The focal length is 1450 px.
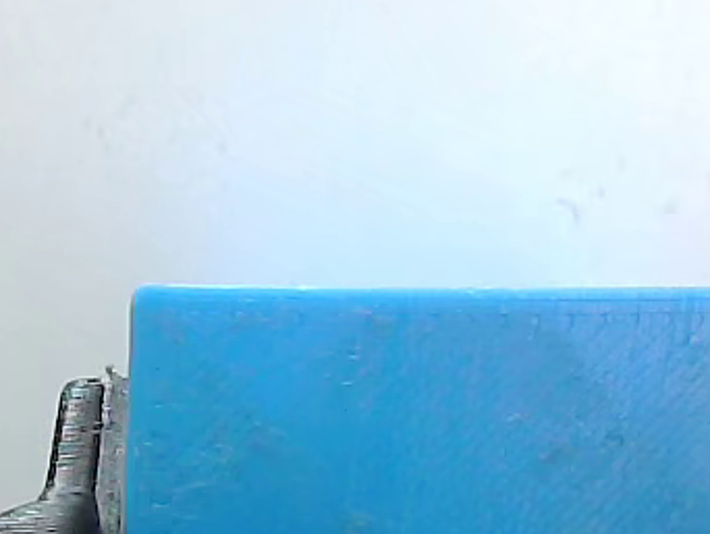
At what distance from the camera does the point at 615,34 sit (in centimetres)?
16.9

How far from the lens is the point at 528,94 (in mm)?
168

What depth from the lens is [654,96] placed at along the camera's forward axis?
0.168 metres

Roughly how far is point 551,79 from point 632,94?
0.010 meters

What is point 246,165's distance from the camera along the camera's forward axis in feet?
0.545

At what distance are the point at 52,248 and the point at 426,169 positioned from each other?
4.4cm

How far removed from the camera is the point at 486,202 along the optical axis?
0.545 ft

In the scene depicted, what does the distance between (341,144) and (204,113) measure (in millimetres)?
16

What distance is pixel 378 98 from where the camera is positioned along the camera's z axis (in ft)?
0.550

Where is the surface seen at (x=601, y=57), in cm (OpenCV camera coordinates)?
(3.0, -2.5, 16.9)

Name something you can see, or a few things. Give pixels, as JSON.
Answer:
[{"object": "blue cube", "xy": [447, 483]}]

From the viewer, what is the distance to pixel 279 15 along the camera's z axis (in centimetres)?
16.9

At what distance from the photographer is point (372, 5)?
16.9 centimetres

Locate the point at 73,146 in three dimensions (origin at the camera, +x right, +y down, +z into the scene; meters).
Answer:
(-0.033, -0.014, 0.166)
